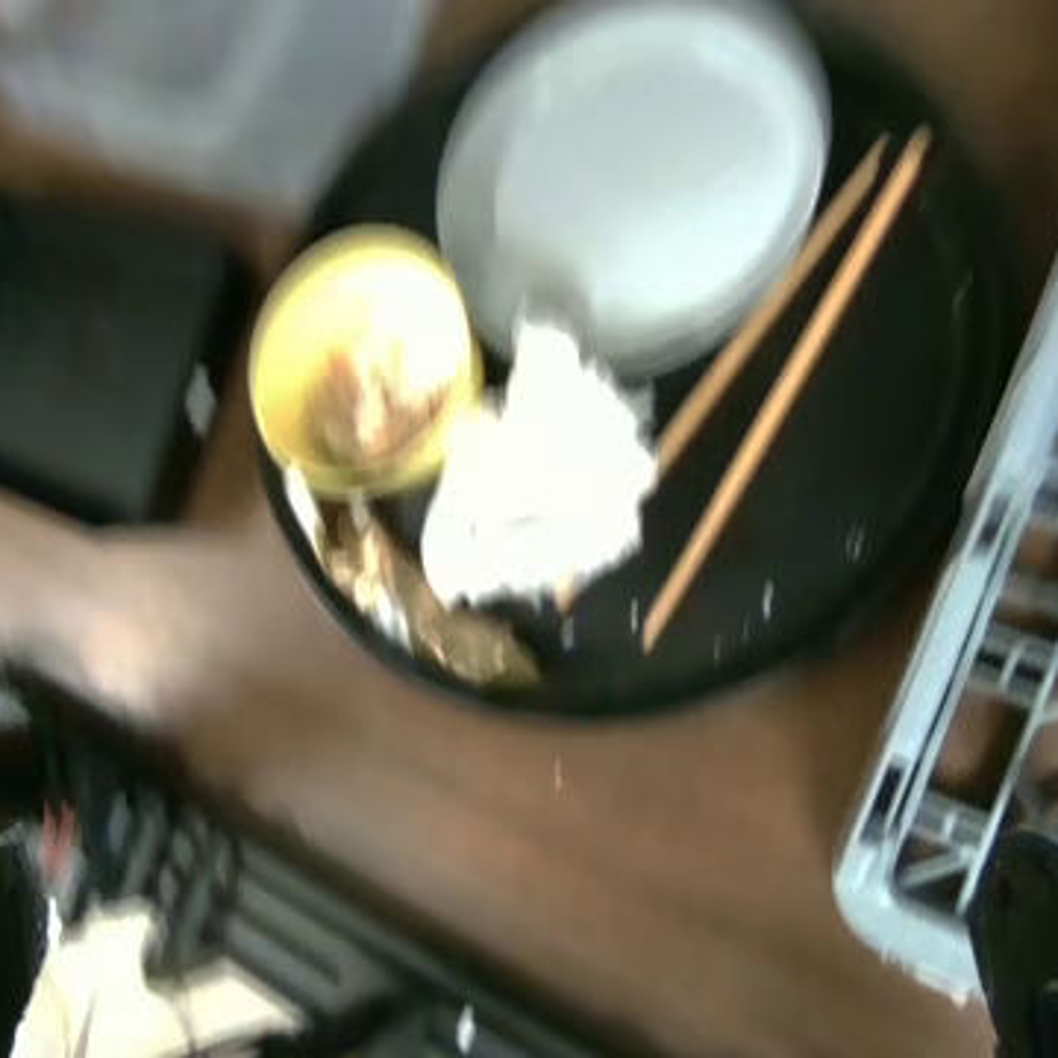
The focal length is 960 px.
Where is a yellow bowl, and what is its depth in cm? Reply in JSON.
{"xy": [368, 283], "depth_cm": 48.7}
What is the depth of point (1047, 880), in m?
0.08
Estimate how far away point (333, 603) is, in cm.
47.5
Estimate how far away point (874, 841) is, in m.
0.29
